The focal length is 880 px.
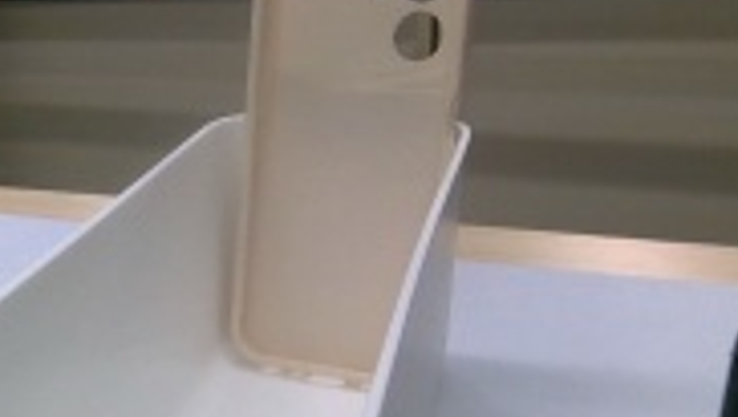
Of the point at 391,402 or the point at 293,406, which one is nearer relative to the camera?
the point at 391,402

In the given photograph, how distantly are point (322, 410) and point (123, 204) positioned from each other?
116 millimetres

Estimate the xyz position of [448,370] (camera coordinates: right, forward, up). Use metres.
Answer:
(0.030, 0.359, -0.065)

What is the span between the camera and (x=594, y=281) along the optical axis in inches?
16.87

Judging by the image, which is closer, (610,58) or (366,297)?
(366,297)

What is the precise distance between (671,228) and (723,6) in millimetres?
357

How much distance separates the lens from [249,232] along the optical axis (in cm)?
34.7

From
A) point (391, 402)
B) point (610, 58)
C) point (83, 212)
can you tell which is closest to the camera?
point (391, 402)

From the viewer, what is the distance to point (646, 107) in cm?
151.9

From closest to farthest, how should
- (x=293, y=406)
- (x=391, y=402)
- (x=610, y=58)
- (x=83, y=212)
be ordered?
(x=391, y=402), (x=293, y=406), (x=83, y=212), (x=610, y=58)

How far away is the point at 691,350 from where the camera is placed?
1.231 ft

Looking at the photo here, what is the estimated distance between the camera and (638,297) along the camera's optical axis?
0.415m

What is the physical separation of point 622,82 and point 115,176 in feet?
3.011

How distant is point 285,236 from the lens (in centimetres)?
34.8

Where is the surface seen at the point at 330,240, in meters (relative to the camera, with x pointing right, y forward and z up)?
(-0.016, 0.346, -0.013)

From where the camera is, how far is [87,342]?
9.31 inches

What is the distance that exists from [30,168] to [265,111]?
5.066ft

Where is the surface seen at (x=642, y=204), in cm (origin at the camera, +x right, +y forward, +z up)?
(43.9, 157.6, 0.1)

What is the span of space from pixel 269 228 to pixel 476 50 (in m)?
1.228

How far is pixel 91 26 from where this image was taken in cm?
160.5

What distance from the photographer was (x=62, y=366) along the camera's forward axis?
22.3cm

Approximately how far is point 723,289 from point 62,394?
30.9 cm

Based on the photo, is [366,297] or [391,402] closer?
[391,402]
